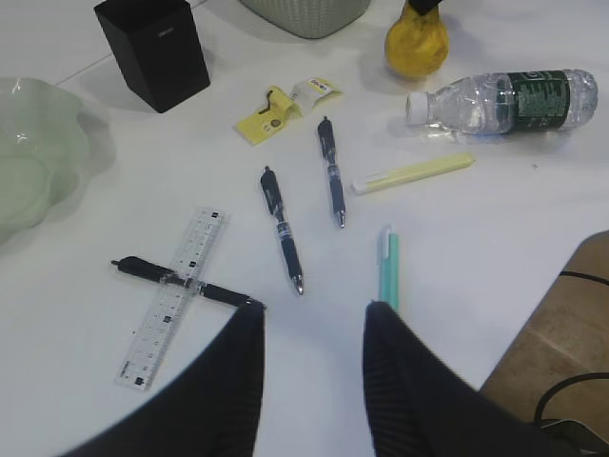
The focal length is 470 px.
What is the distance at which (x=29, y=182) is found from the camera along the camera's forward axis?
48.5 cm

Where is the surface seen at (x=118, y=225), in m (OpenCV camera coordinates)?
(-0.179, 0.012, 0.450)

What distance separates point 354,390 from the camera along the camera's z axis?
350 mm

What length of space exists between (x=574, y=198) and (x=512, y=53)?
220 mm

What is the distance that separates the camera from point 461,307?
0.384m

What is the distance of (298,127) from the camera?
1.691ft

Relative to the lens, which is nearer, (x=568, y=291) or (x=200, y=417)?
(x=200, y=417)

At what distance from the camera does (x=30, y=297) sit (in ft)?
1.347

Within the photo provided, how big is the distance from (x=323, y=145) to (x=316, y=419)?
0.872 feet

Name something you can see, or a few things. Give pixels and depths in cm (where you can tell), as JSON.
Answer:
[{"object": "mint pen", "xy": [389, 271], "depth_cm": 39.4}, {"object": "clear ruler", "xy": [176, 296]}]

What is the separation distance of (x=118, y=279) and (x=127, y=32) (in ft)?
0.781

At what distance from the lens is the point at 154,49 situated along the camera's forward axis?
1.590ft

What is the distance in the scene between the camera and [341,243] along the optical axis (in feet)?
1.394

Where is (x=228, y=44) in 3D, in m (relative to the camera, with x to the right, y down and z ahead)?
(-0.100, -0.220, 0.613)

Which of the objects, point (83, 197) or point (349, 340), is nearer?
point (349, 340)

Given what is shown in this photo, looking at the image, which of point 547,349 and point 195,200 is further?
point 547,349

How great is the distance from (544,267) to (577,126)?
163 mm

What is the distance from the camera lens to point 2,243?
445 millimetres
